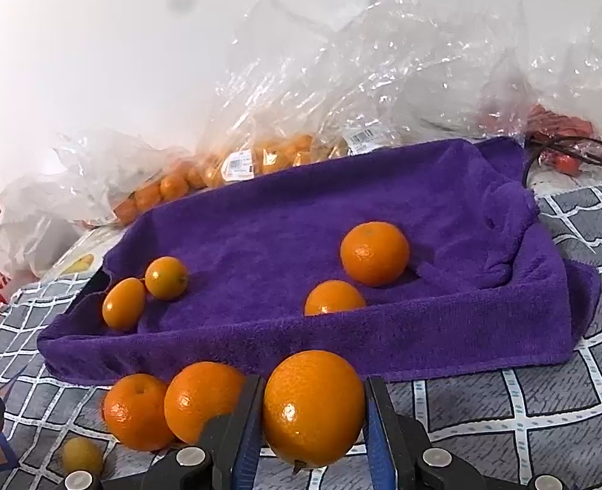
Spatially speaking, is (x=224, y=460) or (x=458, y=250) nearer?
(x=224, y=460)

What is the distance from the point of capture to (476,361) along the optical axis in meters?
0.145

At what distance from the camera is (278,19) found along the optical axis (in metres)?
0.357

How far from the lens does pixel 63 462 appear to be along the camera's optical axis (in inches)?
5.99

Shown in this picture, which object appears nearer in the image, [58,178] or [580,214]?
[580,214]

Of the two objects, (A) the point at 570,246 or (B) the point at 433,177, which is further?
(B) the point at 433,177

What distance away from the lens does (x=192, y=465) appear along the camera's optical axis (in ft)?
0.228

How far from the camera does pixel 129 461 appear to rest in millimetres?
160

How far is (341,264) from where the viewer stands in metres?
0.247

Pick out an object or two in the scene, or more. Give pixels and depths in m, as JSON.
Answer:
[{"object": "large orange", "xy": [313, 408], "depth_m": 0.092}, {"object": "purple towel-lined tray", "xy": [428, 338], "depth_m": 0.150}, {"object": "small yellow-brown fruit", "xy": [81, 454], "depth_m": 0.152}]

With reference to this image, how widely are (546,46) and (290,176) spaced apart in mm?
368

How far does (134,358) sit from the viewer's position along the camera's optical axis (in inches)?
7.50

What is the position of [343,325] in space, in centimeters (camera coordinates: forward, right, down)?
(15.7, 1.8, 3.4)

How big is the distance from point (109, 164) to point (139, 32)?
0.227 meters

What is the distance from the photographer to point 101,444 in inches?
6.85

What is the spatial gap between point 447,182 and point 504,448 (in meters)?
0.220

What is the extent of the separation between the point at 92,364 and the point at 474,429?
8.60 inches

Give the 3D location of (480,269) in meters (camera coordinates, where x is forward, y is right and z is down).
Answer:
(0.199, 0.104, 0.012)
